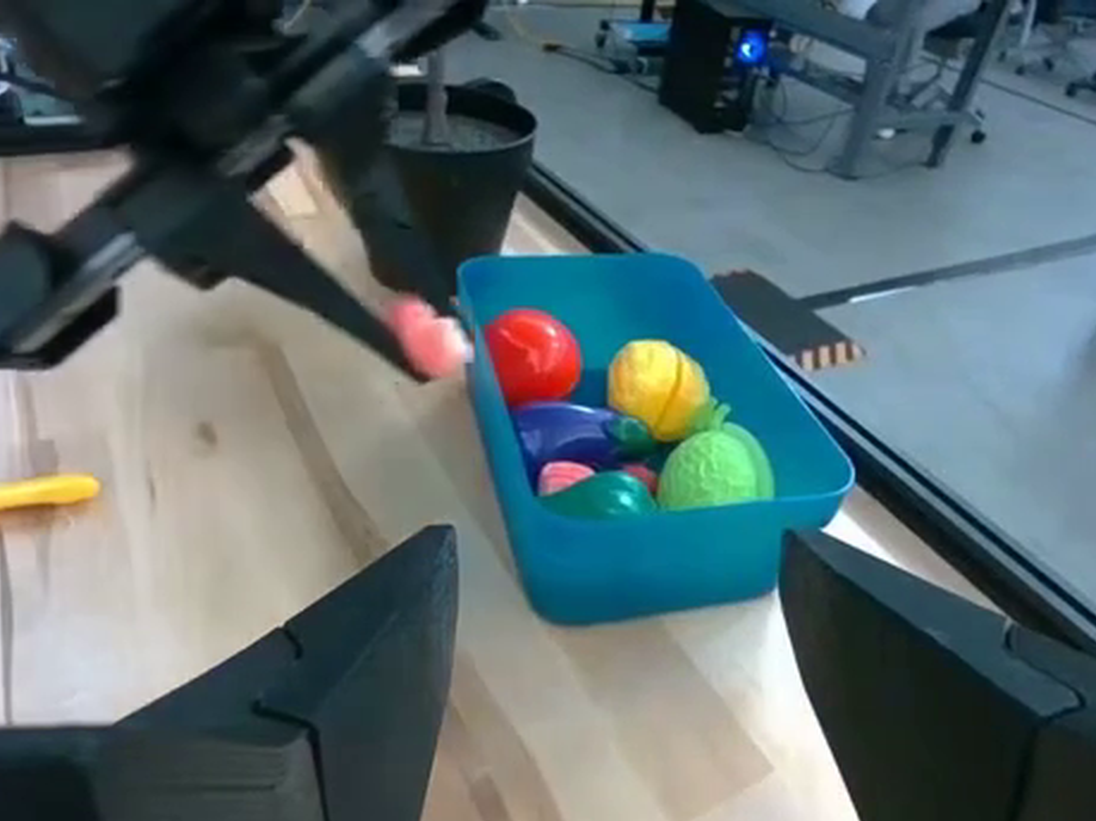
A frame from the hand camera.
Which half, top or bottom, does the bright green rounded toy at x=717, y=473 occupy after the frame is given a three-quarter turn anticlockwise?
[A] bottom
[B] top
A
Which half of the photo, right or left, would you crop off to keep the bright green rounded toy?
[A] right
[B] left
B
